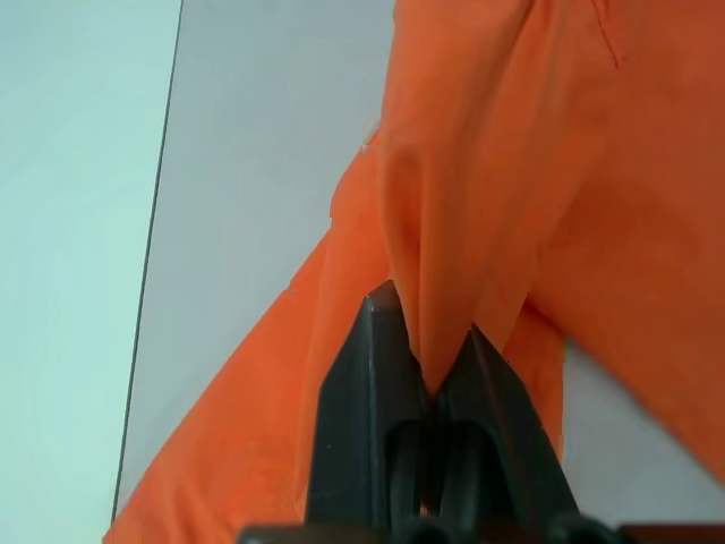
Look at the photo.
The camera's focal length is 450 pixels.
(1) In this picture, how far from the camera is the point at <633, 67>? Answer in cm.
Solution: Along the camera's viewing axis, the point at <633, 67> is 19 cm out.
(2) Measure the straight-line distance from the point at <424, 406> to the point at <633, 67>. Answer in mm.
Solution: The vector from the point at <424, 406> to the point at <633, 67> has a length of 191 mm.
